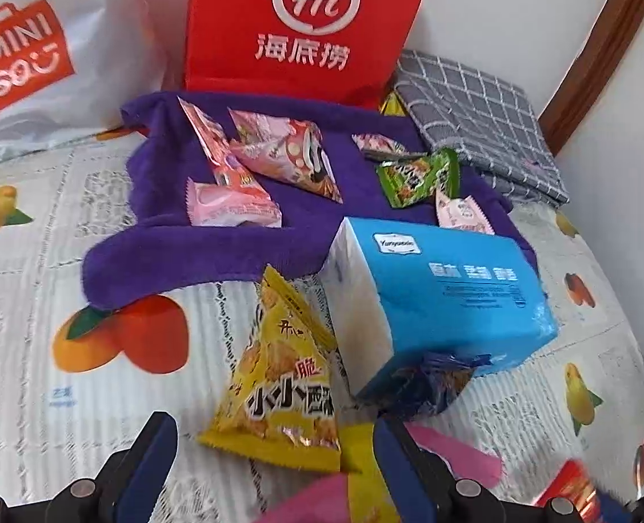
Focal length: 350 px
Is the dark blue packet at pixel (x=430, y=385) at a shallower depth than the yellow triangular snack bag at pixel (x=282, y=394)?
no
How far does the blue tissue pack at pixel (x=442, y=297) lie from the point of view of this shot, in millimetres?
179 mm
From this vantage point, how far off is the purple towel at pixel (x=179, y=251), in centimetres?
18.6 cm
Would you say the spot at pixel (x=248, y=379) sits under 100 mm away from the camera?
no
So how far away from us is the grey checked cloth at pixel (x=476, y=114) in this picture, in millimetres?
460 mm
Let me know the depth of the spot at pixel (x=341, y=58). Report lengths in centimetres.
33.2 cm
